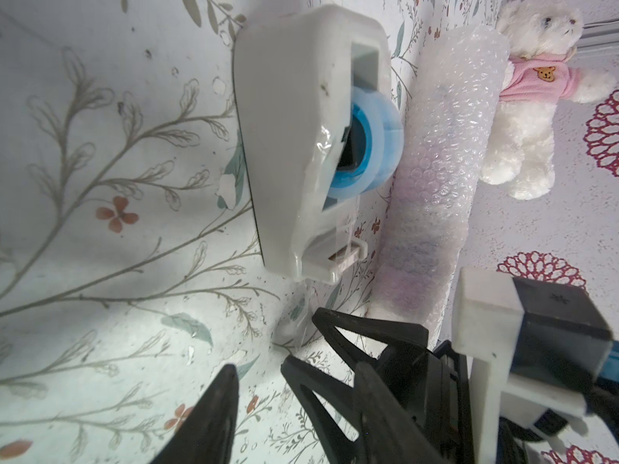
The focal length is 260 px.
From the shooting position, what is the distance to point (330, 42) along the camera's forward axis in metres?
0.091

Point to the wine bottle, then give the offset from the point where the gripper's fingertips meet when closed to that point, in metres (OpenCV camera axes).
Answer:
[415, 261], offset (0.101, -0.024, 0.150)

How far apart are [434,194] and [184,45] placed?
21.3 centimetres

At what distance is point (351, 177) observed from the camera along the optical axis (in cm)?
11.3

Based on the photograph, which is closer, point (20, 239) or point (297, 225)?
point (20, 239)

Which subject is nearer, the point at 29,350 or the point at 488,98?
the point at 29,350

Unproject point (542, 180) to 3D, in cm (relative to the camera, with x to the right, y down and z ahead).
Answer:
(41.7, -8.7, 48.1)

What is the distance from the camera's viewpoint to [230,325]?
132 mm

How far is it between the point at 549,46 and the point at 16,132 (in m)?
0.643

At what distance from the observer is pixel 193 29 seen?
0.095m

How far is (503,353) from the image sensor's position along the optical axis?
0.379 ft

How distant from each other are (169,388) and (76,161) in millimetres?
93

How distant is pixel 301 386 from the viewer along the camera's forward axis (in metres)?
0.162

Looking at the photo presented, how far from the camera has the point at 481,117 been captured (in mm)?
228

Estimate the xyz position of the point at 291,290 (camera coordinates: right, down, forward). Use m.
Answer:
(-0.013, 0.035, 0.166)

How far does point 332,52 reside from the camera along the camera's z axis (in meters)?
0.092

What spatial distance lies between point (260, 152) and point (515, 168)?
48.6 cm
